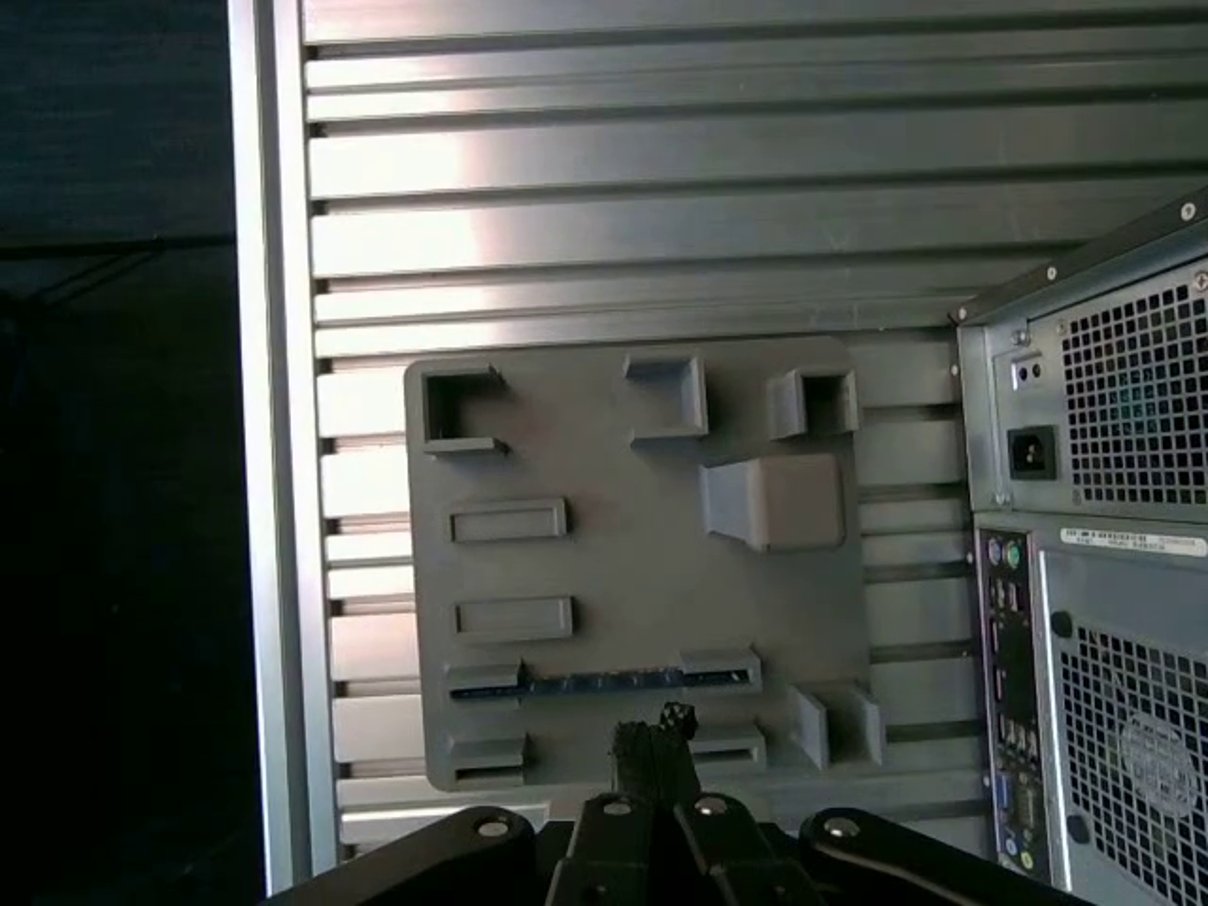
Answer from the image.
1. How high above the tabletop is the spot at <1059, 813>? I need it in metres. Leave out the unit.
0.059
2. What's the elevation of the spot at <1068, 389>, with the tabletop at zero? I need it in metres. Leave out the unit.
0.066
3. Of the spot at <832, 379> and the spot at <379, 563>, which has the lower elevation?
spot at <379, 563>
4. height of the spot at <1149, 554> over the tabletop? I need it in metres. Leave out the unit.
0.123
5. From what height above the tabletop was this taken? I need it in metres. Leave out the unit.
0.371
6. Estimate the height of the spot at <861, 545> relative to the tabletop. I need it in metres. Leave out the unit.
0.000
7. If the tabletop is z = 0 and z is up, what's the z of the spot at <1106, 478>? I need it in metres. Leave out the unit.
0.084
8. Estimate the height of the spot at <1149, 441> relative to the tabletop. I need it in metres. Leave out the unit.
0.110
